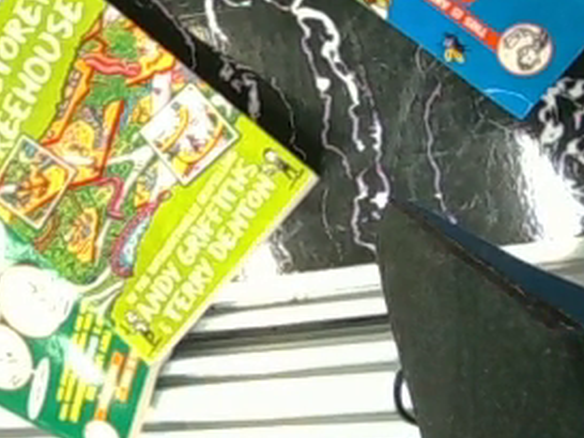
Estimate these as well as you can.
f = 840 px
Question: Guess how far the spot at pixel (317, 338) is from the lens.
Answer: 498 mm.

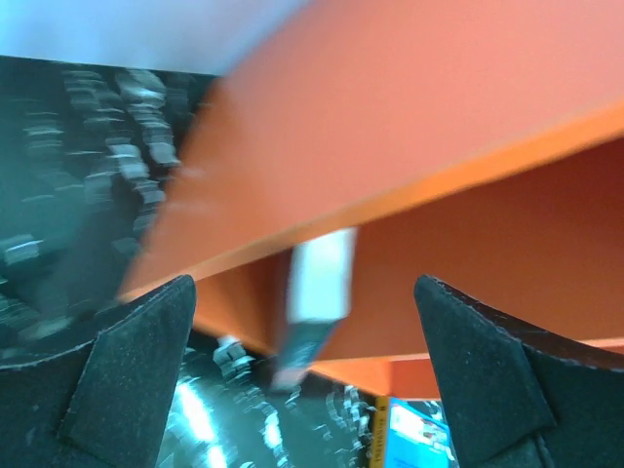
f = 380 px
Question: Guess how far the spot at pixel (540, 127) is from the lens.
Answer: 98 mm.

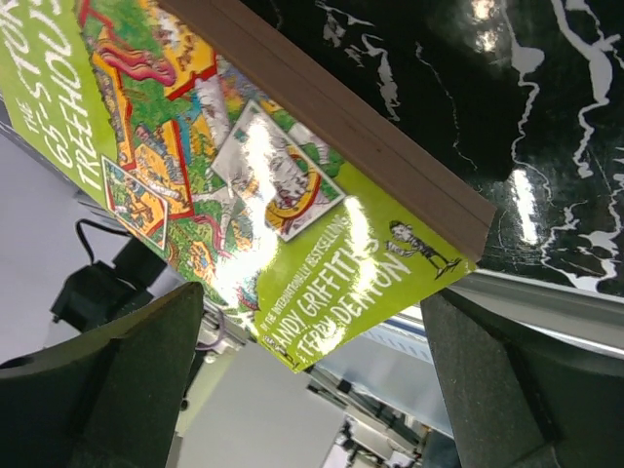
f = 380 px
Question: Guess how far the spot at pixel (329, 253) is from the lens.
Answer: 133 mm.

